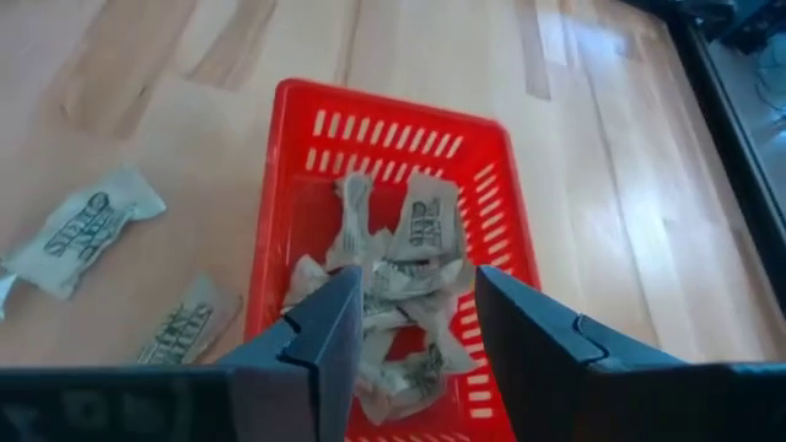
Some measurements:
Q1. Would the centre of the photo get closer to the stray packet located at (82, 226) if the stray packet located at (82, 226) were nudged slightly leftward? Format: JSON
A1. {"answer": "no"}

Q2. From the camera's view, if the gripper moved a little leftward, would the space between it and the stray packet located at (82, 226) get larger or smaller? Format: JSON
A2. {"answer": "smaller"}

